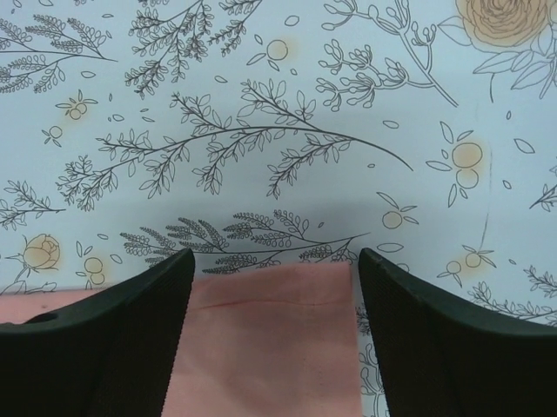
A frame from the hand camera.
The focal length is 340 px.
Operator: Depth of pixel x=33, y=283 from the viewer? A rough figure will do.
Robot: The camera is 16cm from pixel x=33, y=283.
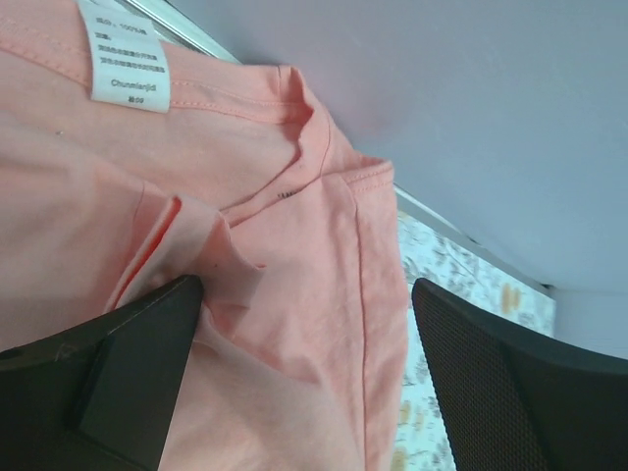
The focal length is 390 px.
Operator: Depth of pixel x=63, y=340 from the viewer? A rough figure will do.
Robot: The camera is 8cm from pixel x=63, y=340.
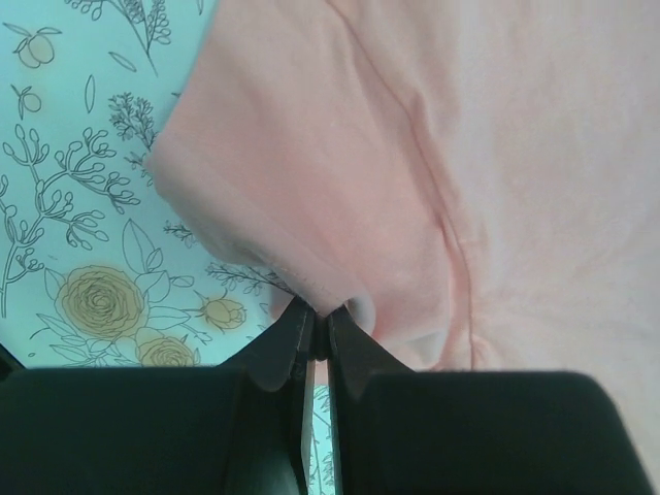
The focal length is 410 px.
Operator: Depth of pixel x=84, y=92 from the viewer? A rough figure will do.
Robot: The camera is 16cm from pixel x=84, y=92.
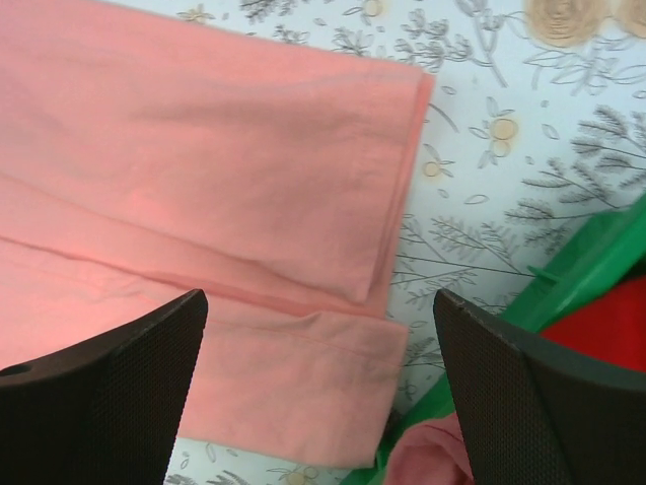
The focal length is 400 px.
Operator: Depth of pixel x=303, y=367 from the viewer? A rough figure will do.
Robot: The camera is 23cm from pixel x=303, y=367.
